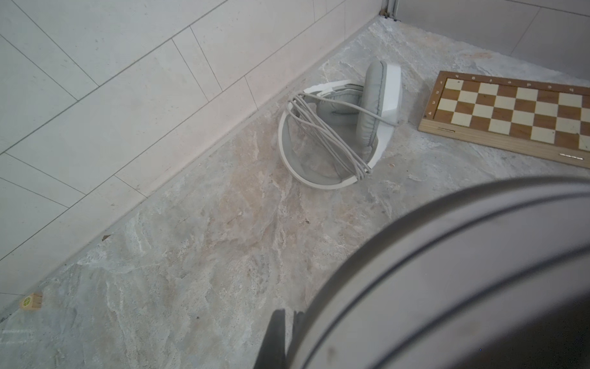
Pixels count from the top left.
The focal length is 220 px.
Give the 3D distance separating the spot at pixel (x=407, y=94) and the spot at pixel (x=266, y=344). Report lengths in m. 0.516
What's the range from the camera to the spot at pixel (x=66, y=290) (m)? 0.390
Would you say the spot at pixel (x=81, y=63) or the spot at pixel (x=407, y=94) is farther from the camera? spot at pixel (x=407, y=94)
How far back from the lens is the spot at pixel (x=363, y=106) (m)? 0.321
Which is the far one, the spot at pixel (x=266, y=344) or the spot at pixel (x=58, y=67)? spot at pixel (x=58, y=67)
